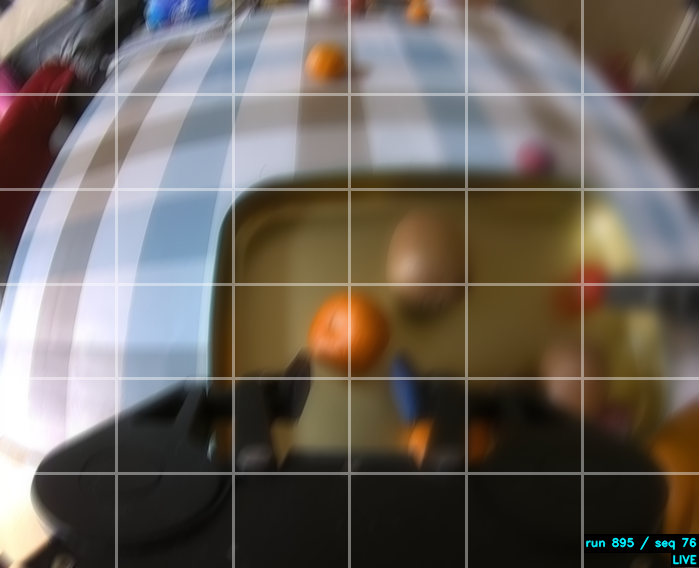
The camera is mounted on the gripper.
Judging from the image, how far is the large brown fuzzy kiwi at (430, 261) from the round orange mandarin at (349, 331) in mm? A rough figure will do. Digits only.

57

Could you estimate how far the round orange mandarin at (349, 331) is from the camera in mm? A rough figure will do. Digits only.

164

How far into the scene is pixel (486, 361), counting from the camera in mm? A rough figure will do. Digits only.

191

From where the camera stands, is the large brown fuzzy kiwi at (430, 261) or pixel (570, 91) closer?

large brown fuzzy kiwi at (430, 261)

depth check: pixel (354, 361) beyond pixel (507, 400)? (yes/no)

yes

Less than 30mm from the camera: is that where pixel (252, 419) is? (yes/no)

no

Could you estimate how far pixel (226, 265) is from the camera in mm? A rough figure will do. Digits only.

194

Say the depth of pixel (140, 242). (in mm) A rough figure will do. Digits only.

225

